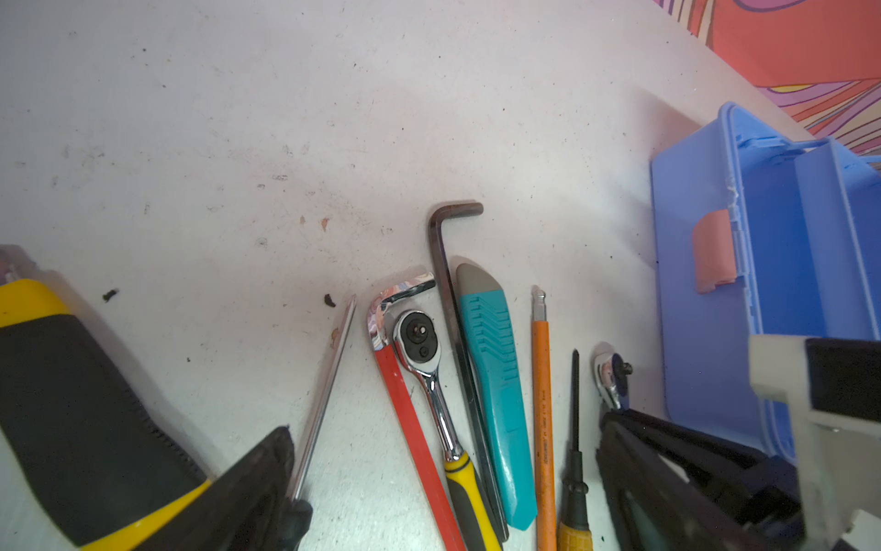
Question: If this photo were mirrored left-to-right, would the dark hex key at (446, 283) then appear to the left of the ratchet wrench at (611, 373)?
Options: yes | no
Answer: no

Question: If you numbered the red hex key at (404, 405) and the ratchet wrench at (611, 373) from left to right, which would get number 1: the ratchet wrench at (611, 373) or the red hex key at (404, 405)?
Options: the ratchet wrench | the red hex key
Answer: the red hex key

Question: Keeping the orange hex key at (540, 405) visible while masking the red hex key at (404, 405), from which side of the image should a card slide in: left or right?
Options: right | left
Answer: left

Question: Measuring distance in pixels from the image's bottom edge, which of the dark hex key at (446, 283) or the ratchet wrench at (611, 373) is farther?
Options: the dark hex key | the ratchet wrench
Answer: the dark hex key

